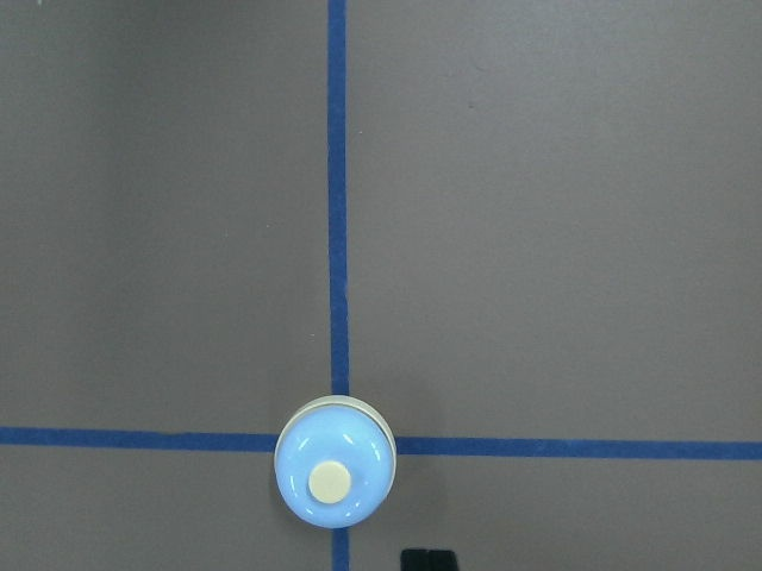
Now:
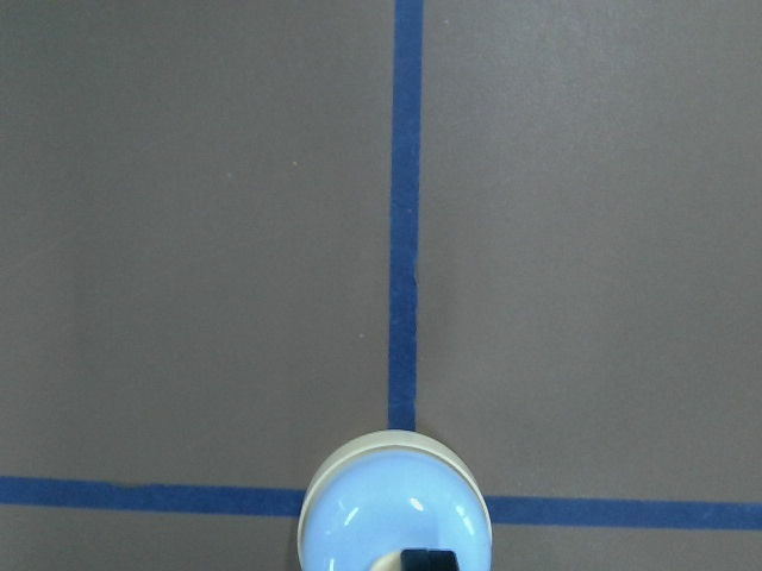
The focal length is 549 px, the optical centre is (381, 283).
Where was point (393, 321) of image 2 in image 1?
[333, 326]
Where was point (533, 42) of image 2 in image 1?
[417, 142]
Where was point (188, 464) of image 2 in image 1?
[207, 420]
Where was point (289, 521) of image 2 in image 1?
[270, 454]
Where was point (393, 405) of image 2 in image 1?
[334, 379]
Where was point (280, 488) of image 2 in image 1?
[263, 433]
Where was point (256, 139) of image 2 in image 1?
[242, 212]
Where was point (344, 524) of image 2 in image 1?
[298, 449]
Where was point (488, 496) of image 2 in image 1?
[398, 436]
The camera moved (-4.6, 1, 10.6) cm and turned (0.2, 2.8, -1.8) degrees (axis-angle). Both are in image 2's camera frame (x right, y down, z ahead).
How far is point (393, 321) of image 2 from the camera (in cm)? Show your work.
Same point in image 1: (333, 326)
Lens distortion: small
Without the rotation = (333, 326) rotated by (-0.2, -2.8, 1.8) degrees = (304, 326)
Disparity in x = 304 - 393 = -89 px
Pixels from centre = 304 - 381 = -77 px
Depth = (focal length · move right - pixels from centre · move ahead) / disparity = (549 · (-4.6) - (-77) · 10.6) / (-89) = (-2525.4 - (-816.2)) / (-89) = -1709.2 / (-89) = 19.2 cm
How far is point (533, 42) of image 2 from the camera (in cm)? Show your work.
Same point in image 1: (417, 142)
Lens distortion: small
Without the rotation = (417, 142) rotated by (-0.2, -2.8, 1.8) degrees = (394, 145)
Disparity in x = 394 - 533 = -139 px
Pixels from centre = 394 - 381 = 13 px
Depth = (focal length · move right - pixels from centre · move ahead) / disparity = (549 · (-4.6) - 13 · 10.6) / (-139) = (-2525.4 - 137.8) / (-139) = -2663.2 / (-139) = 19.2 cm
